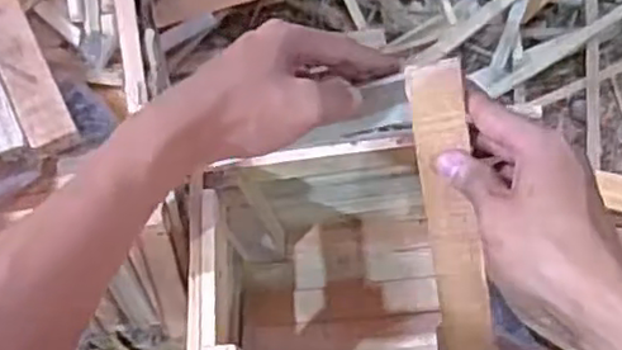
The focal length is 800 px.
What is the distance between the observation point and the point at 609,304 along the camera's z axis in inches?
13.41

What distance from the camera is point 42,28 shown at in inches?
23.09

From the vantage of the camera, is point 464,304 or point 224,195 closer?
point 464,304

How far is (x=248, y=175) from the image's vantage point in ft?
1.954

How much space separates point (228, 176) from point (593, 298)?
1.013ft

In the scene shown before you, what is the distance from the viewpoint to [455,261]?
0.461 metres

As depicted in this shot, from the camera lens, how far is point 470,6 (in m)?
0.913

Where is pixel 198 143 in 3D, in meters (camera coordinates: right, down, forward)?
(-0.052, -0.014, 0.370)

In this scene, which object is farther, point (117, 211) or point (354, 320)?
point (354, 320)

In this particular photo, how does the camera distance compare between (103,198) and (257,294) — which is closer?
(103,198)

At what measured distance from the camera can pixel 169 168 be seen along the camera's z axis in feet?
1.171

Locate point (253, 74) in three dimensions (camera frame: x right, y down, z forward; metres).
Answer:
(-0.027, -0.048, 0.387)

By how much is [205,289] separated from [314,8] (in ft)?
1.654

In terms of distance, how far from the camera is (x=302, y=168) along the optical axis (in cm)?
59.6

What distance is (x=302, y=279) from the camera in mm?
697

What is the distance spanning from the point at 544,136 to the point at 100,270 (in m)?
0.219

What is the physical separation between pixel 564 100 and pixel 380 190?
34.9 cm

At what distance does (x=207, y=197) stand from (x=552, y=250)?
0.943 ft

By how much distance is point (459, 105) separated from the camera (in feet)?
1.415

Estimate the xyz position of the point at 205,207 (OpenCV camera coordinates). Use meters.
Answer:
(-0.075, 0.023, 0.578)

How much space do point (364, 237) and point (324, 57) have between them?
28.2 centimetres

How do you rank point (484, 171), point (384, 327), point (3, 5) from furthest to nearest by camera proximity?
point (384, 327) → point (3, 5) → point (484, 171)

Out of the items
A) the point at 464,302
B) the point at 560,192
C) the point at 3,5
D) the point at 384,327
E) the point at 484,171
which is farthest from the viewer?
the point at 384,327
